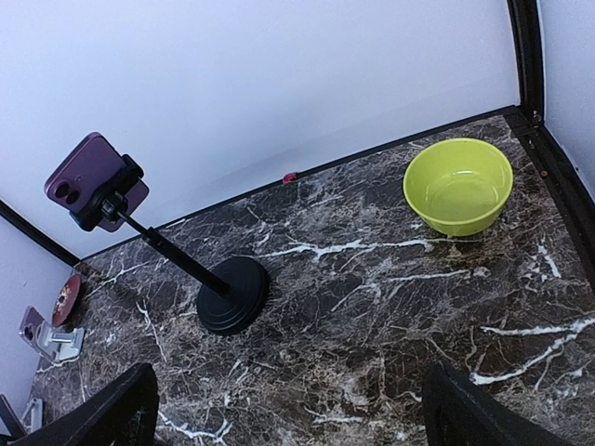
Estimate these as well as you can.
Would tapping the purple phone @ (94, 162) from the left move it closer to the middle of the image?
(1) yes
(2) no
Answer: (1) yes
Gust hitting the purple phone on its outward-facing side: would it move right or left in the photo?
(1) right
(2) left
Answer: (1) right
